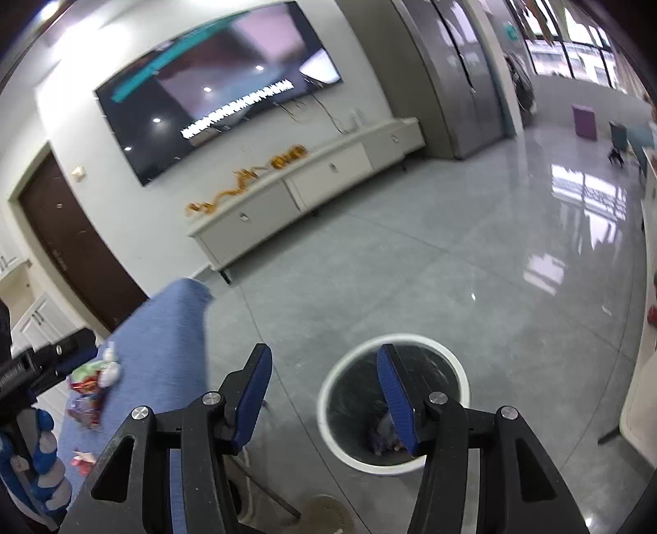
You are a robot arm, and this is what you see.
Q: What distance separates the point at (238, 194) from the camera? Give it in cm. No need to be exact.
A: 142
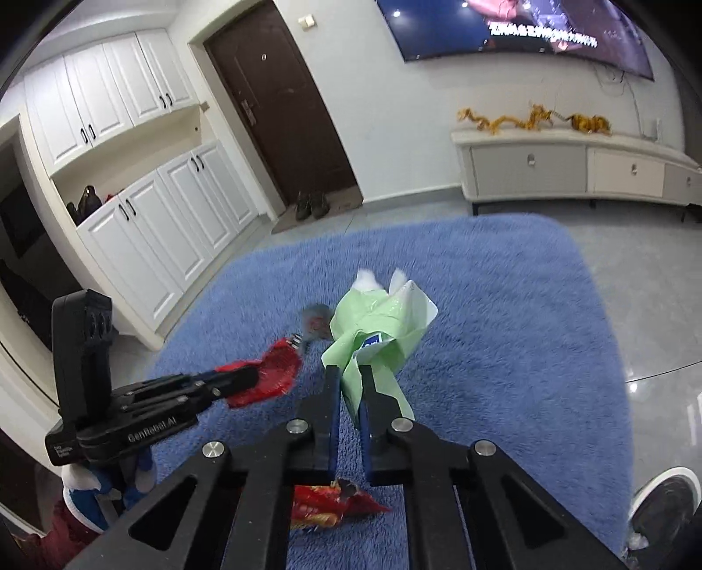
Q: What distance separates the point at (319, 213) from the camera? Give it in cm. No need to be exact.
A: 183
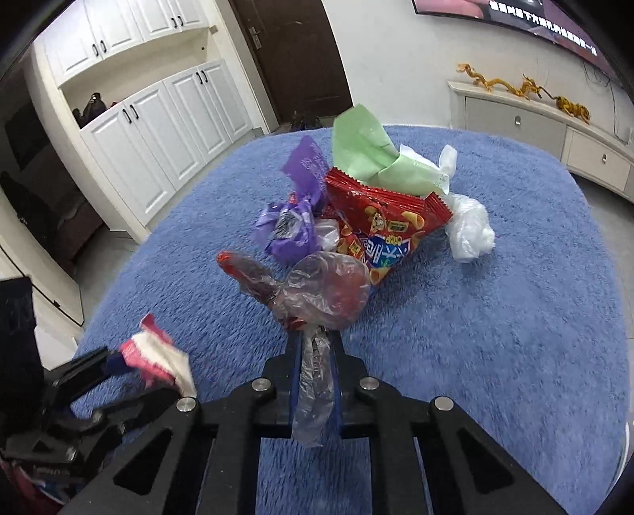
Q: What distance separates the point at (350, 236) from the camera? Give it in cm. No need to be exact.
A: 14
